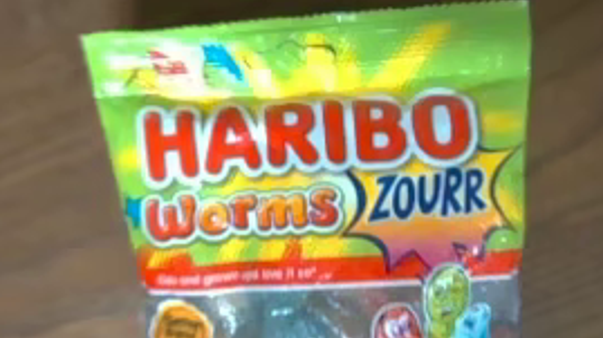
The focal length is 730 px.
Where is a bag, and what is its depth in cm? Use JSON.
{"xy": [317, 133], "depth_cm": 23.1}
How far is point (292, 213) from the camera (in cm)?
23.3
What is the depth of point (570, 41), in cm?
24.4
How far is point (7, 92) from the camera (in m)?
0.28
